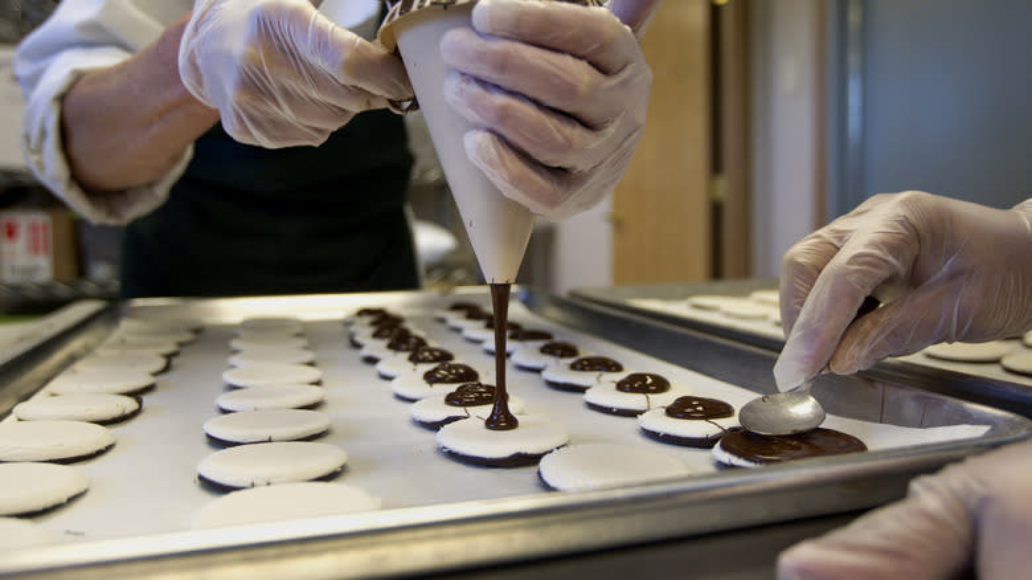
Ranking the black apron near x=281, y=217 and the chocolate-covered patty near x=789, y=445 by depth, the farther comes out as the black apron.
Of the shirt cuff near x=53, y=147 and the surface at x=229, y=273, the more remote from the camera is the surface at x=229, y=273.
The surface at x=467, y=192 lies at a distance from the metal spoon near x=782, y=412 of about 171 mm.
The 3D distance between the surface at x=229, y=273 and the shirt cuff near x=53, y=147 comes to 219 mm.
